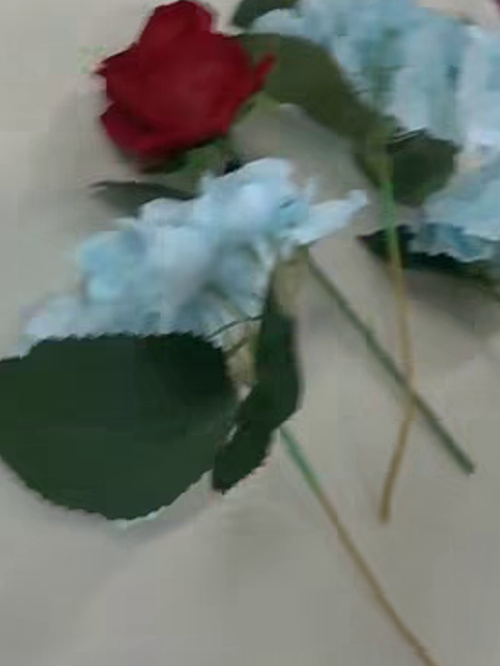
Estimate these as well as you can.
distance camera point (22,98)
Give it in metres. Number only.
0.355
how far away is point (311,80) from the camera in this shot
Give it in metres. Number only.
0.375
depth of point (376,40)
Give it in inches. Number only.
15.6
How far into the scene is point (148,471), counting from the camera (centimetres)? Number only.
27.9
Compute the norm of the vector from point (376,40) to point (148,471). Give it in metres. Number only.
0.275
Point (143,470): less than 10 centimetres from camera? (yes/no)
No.
